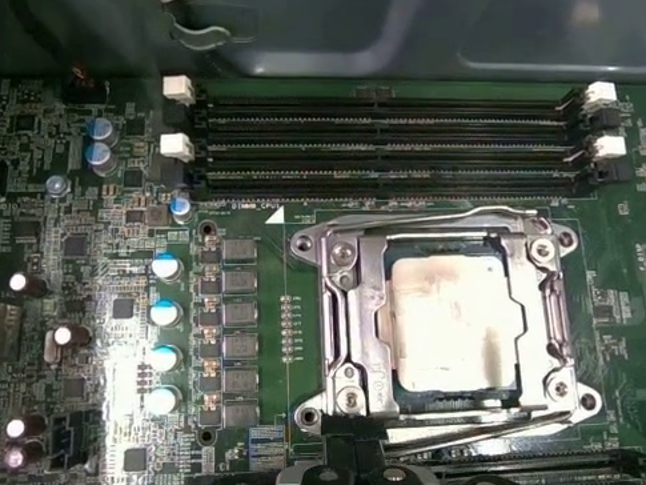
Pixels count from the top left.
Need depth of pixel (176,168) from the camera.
6.5 in.
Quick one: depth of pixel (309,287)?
7.0 in.
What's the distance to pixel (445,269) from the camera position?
6.9 in.
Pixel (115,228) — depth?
7.0 in.
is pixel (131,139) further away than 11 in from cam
No.
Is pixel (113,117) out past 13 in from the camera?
No.
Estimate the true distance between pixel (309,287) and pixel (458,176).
2.6 in.
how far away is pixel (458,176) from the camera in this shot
7.5 in.
